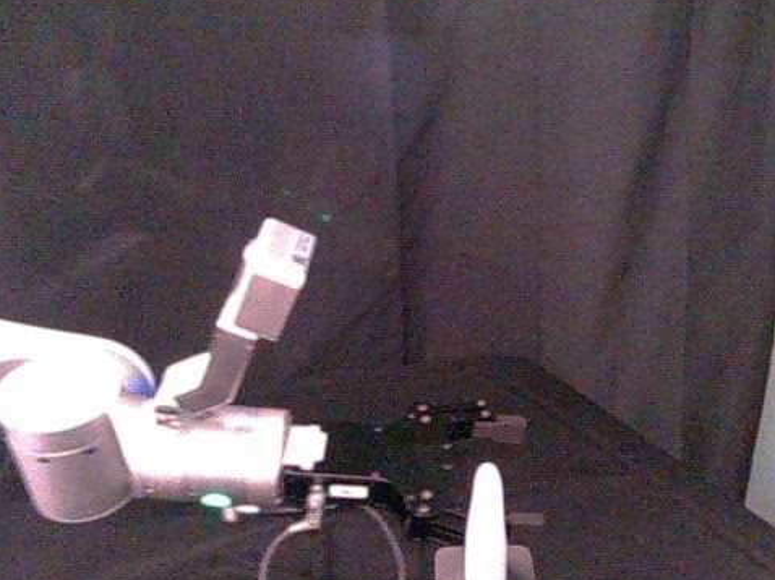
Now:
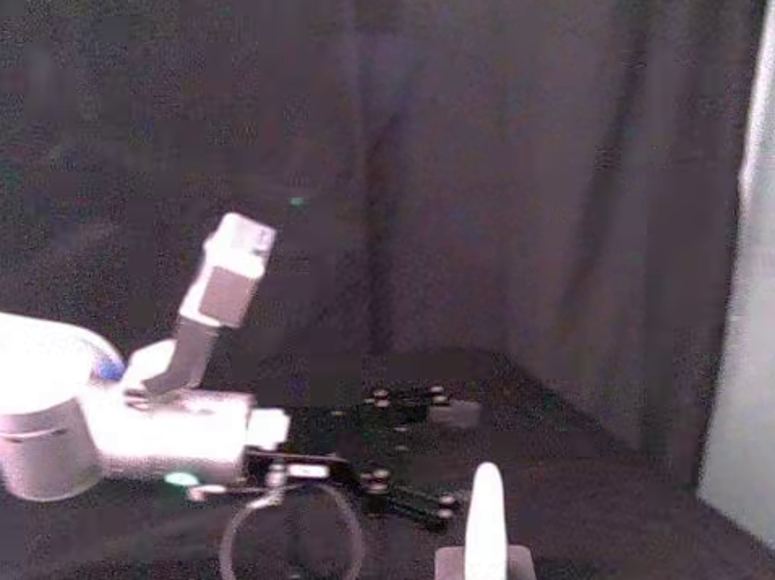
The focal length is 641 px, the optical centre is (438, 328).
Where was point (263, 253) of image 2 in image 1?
[304, 261]
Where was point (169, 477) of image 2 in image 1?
[204, 497]
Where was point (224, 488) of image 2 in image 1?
[260, 509]
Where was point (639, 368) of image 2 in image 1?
[681, 376]
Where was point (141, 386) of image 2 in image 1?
[174, 402]
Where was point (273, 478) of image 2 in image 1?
[312, 500]
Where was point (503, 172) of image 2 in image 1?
[538, 176]
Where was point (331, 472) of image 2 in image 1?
[372, 492]
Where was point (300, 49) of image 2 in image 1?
[330, 54]
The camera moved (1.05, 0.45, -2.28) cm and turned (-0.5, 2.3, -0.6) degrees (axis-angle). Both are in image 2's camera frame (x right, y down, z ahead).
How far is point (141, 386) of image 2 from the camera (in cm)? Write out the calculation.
Same point in image 1: (174, 402)
Lens distortion: small
Without the rotation = (174, 402) rotated by (0.5, -2.3, 0.6) degrees = (143, 395)
Parallax in y = 395 − 386 = 9 px, too small to triangulate
Estimated depth ≈ 36.1 cm
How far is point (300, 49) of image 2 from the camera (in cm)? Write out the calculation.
Same point in image 1: (330, 54)
Lens distortion: small
Without the rotation = (330, 54) rotated by (0.5, -2.3, 0.6) degrees = (306, 44)
Parallax in x = 306 − 300 = 6 px, too small to triangulate
Estimated depth ≈ 72.1 cm
